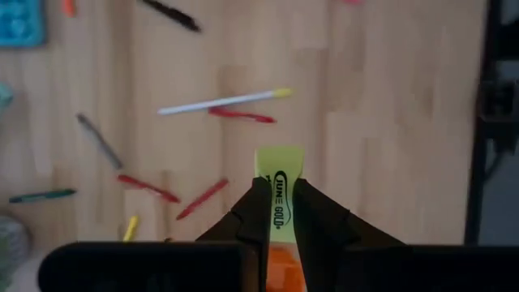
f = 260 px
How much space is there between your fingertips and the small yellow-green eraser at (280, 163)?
0.6in
